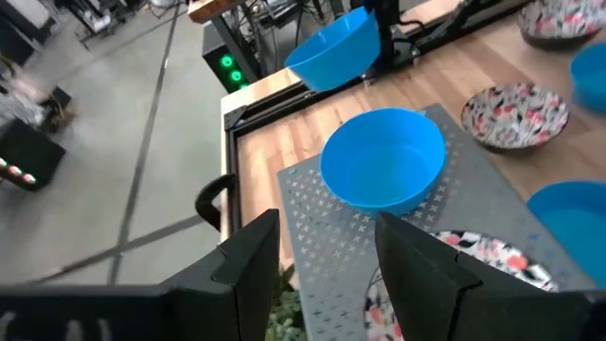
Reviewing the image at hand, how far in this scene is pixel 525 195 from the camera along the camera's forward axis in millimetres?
403

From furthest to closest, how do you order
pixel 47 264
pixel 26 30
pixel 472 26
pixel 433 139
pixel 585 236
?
pixel 26 30 → pixel 47 264 → pixel 472 26 → pixel 585 236 → pixel 433 139

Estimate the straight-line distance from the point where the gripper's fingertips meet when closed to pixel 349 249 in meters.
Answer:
0.205

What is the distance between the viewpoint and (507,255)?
20.3 cm

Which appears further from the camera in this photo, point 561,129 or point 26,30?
point 26,30

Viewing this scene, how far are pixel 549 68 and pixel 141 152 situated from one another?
8.492 ft

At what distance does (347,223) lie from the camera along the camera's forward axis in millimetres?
322

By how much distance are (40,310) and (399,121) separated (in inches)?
12.73

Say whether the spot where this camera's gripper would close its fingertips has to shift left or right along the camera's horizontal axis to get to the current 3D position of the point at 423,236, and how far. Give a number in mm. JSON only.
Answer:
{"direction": "right", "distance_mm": 23}

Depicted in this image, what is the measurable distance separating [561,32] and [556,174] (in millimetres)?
285

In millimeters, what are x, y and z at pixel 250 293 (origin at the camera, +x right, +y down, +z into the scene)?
(-12, 26, 67)

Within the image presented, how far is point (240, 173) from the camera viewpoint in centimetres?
62.7

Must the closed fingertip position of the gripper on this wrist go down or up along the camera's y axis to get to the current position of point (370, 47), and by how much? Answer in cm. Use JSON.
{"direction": "up", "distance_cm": 15.6}

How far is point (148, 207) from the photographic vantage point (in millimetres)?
2016

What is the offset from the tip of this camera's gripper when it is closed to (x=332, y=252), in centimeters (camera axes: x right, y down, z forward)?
(1.8, 6.1, 19.9)

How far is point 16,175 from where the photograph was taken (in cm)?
250.1

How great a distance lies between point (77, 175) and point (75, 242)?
2.569 ft

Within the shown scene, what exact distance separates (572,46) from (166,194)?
207.2 centimetres

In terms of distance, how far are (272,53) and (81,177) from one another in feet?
6.237

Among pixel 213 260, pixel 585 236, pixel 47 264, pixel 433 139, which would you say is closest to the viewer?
pixel 213 260

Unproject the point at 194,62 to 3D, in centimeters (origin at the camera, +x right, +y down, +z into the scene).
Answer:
(-109.7, -110.3, 302.7)

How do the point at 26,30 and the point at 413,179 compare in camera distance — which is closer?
the point at 413,179

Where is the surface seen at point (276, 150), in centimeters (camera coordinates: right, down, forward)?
(-5.8, -4.7, 63.1)

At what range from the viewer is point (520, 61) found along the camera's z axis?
1.766 ft

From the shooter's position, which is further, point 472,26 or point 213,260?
point 472,26

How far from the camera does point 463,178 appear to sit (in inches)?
11.93

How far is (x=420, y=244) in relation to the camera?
0.079 m
